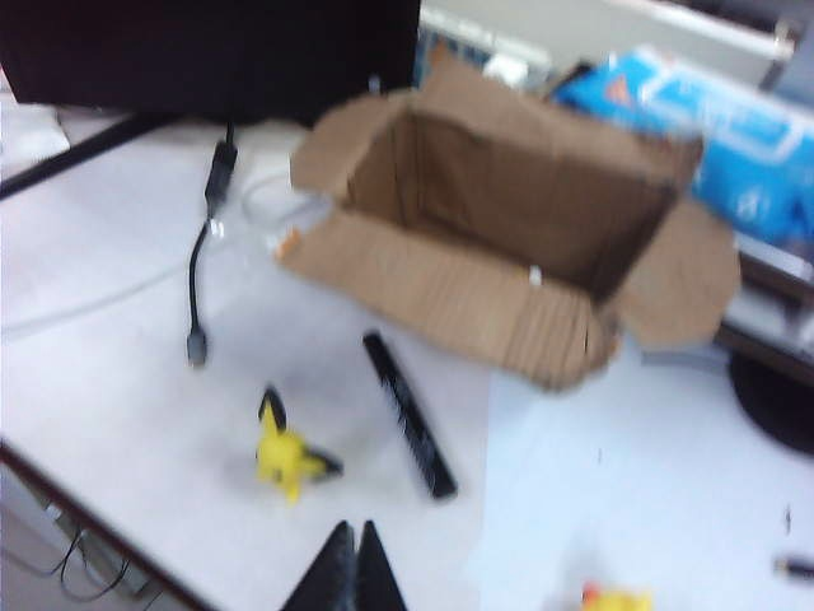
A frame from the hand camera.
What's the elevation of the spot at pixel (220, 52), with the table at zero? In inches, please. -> Its height is 4.5 inches.
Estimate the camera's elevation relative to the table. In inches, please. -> It's 14.1 inches up.
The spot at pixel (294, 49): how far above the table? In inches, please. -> It's 4.9 inches up.
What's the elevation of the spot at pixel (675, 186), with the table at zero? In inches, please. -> Its height is 6.4 inches.
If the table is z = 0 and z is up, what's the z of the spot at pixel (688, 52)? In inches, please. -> Its height is 5.6 inches.
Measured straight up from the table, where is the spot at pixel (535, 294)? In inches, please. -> Its height is 5.0 inches.
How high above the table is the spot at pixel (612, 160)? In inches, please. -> It's 6.4 inches up.
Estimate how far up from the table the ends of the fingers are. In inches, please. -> The tips are 10.3 inches up.
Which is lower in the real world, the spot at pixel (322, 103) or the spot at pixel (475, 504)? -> It's the spot at pixel (475, 504).
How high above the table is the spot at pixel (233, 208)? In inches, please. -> It's 0.0 inches up.
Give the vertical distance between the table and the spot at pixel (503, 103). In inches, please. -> It's 6.4 inches up.
